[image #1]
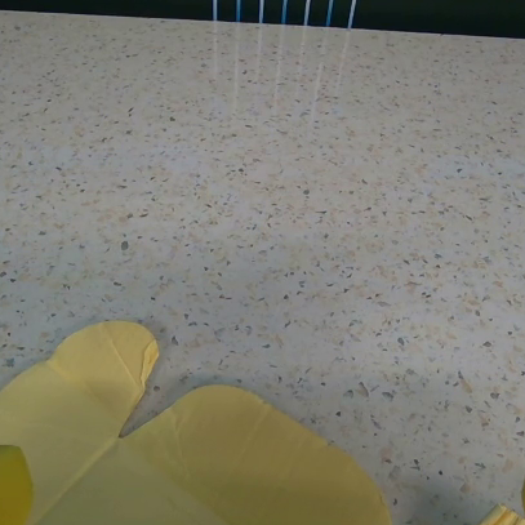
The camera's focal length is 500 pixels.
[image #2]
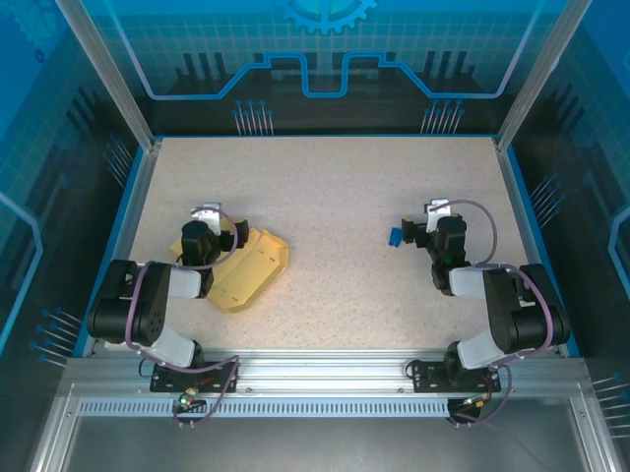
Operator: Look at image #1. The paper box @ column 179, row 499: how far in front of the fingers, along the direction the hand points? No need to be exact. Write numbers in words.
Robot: Four centimetres
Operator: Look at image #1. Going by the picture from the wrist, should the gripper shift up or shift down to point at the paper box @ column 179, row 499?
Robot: Down
